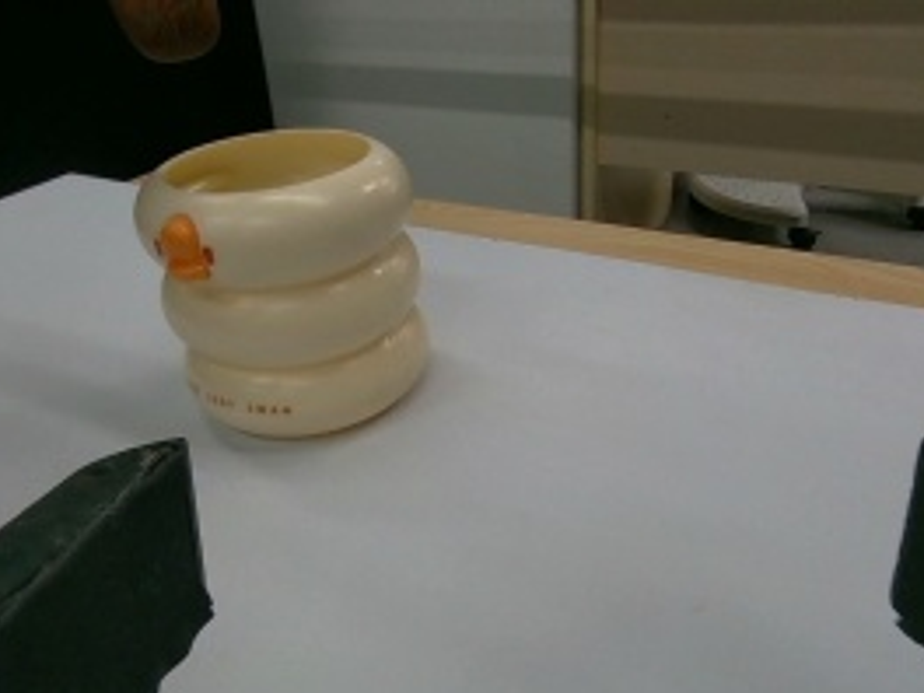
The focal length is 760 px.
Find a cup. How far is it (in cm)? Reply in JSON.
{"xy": [285, 285], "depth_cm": 26.4}
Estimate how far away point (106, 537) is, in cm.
7.1
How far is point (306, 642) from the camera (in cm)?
22.4
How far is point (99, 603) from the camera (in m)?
0.070
